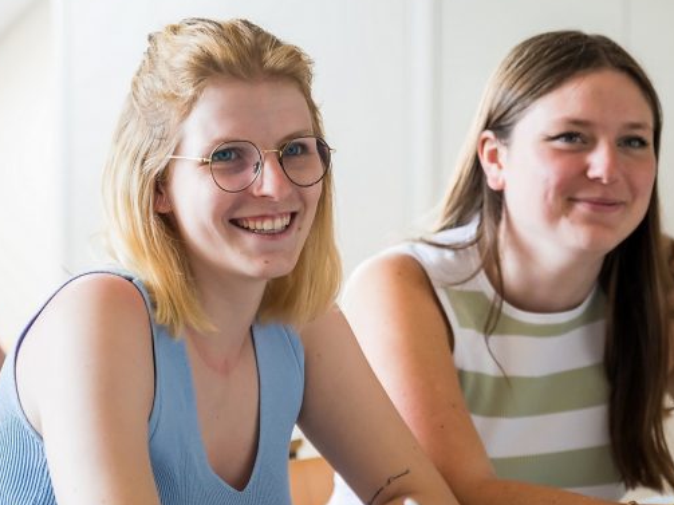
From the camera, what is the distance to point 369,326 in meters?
2.13

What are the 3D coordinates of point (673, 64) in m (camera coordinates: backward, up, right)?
(-3.65, 0.46, 0.83)

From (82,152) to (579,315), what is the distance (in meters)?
2.46

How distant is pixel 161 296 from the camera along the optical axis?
170cm

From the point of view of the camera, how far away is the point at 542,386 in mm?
2240

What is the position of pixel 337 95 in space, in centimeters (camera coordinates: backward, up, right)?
(-410, 43, 0)

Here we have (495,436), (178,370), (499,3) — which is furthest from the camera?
(499,3)

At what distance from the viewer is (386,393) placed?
78.3 inches

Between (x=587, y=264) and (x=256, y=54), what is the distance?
29.3 inches

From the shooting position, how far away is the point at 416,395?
204 cm

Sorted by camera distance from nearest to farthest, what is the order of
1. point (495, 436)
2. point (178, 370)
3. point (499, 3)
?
point (178, 370)
point (495, 436)
point (499, 3)

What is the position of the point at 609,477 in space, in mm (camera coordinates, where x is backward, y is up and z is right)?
(-2273, -350, 423)

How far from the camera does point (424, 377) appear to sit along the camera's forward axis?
205 cm

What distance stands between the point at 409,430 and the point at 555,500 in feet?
0.70

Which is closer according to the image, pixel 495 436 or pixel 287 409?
pixel 287 409

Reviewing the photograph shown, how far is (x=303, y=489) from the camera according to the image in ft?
8.21

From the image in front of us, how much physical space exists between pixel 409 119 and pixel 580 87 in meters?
1.82

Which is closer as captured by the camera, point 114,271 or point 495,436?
point 114,271

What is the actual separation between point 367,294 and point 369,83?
197 centimetres

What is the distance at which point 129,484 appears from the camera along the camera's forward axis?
150 cm

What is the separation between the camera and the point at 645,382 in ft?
7.39

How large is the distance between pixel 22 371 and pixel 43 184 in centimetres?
364

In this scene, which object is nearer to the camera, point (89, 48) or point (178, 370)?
point (178, 370)
